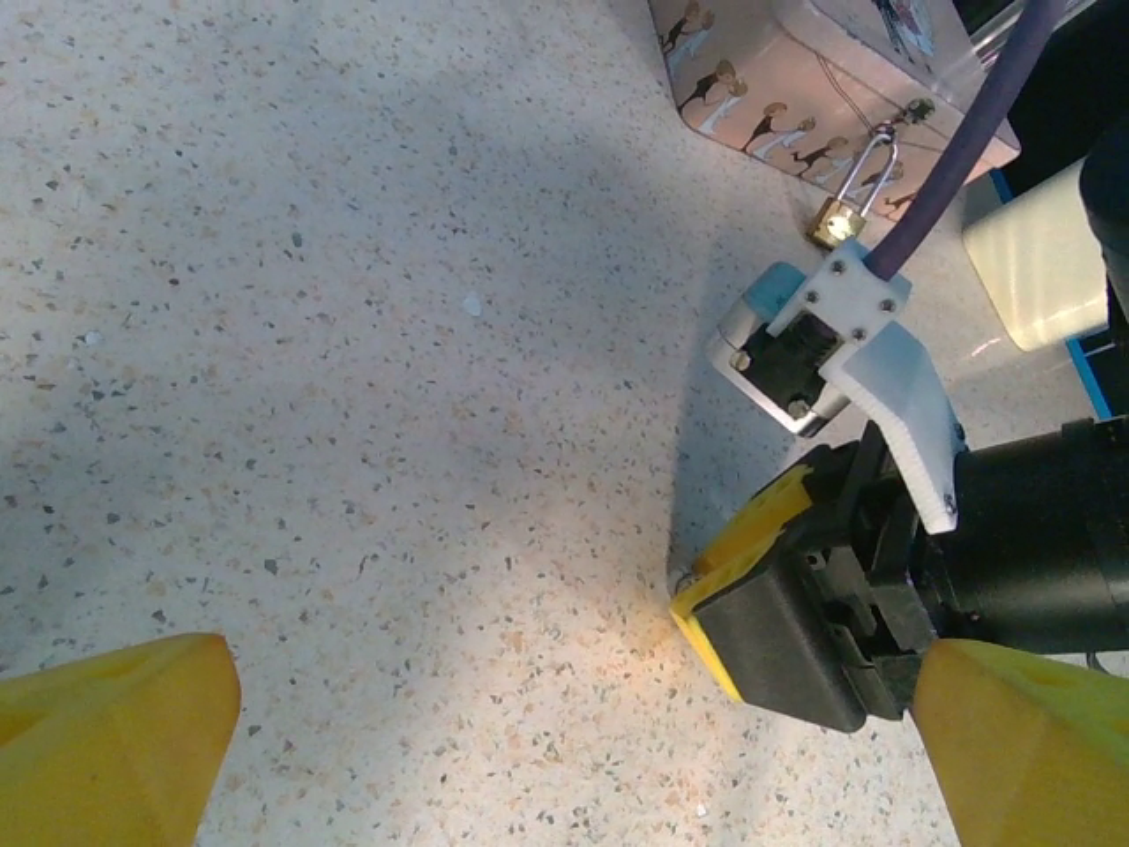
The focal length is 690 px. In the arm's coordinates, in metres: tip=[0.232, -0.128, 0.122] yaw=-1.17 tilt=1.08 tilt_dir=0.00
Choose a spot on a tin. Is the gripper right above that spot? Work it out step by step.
Tin: at (732, 73)
Where the gripper would land: (320, 718)
Offset right in the picture ≈ 0.147 m
Offset up in the picture ≈ 0.317 m
Picture right, in the arm's axes = (cos(yaw), sin(yaw)) = (cos(-1.17), sin(-1.17)) = (0.390, -0.921)
Picture up, in the arm's axes = (-sin(yaw), cos(yaw)) = (0.921, 0.390)
Move = offset right · picture right + offset up · picture up = 0.147 · (0.390, -0.921) + 0.317 · (0.921, 0.390) = (0.349, -0.012) m
New position = tip + move = (0.232, -0.128) + (0.349, -0.012) = (0.581, -0.140) m
Length of the move = √(0.349² + (-0.012)²) = 0.349 m
Lined up (within 0.02 m)? 0.349 ≥ 0.02, so no
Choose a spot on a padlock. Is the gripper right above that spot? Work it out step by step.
Padlock: at (833, 219)
Where the gripper would land: (320, 718)
Offset right in the picture ≈ 0.251 m
Offset up in the picture ≈ 0.287 m
Picture right, in the arm's axes = (cos(yaw), sin(yaw)) = (cos(-1.17), sin(-1.17)) = (0.390, -0.921)
Picture up, in the arm's axes = (-sin(yaw), cos(yaw)) = (0.921, 0.390)
Move = offset right · picture right + offset up · picture up = 0.251 · (0.390, -0.921) + 0.287 · (0.921, 0.390) = (0.362, -0.119) m
New position = tip + move = (0.232, -0.128) + (0.362, -0.119) = (0.594, -0.247) m
Length of the move = √(0.362² + (-0.119)²) = 0.381 m
Lined up (within 0.02 m)? 0.381 ≥ 0.02, so no
